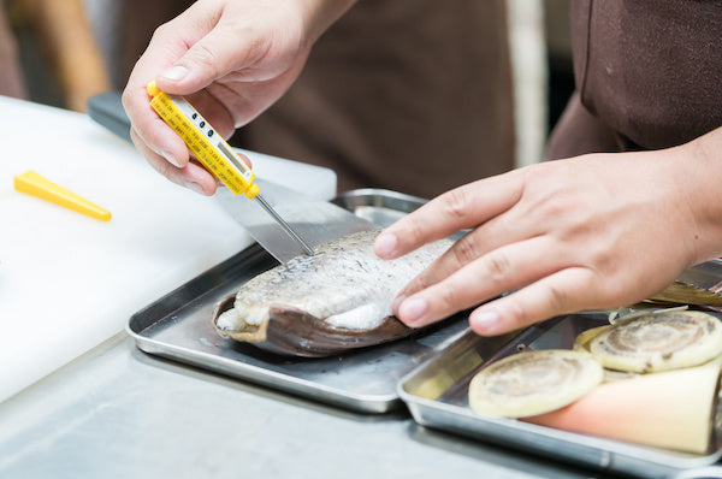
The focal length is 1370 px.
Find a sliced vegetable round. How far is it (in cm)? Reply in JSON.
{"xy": [533, 383], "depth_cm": 83.3}
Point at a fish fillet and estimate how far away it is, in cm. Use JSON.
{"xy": [326, 295], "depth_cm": 93.0}
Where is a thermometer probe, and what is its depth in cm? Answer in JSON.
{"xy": [213, 152], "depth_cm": 101.9}
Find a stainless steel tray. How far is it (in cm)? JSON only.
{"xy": [268, 370], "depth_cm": 91.1}
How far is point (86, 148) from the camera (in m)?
1.291
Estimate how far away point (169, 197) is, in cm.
119.7
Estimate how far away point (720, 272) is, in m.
1.035
